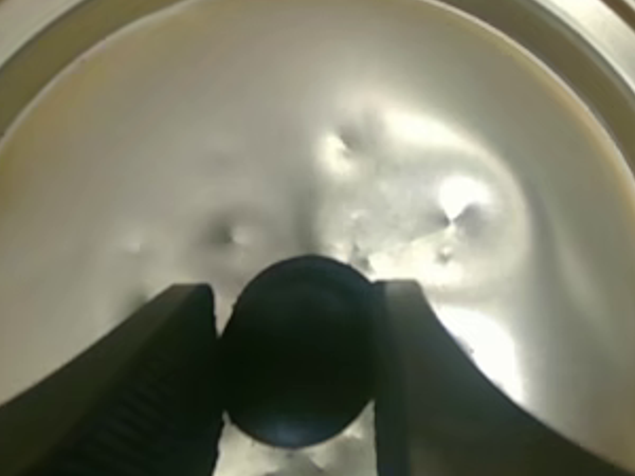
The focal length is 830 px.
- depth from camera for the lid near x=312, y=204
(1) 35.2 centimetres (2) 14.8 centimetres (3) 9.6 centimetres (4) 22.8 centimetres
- 2
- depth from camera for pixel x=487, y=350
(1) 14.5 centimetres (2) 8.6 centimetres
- 1
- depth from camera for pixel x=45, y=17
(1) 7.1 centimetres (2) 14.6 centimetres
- 2
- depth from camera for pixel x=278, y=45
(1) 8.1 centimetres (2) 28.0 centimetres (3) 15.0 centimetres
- 3
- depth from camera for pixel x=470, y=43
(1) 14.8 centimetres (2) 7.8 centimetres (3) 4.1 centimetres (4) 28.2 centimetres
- 1
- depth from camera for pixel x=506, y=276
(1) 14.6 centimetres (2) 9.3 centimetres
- 1
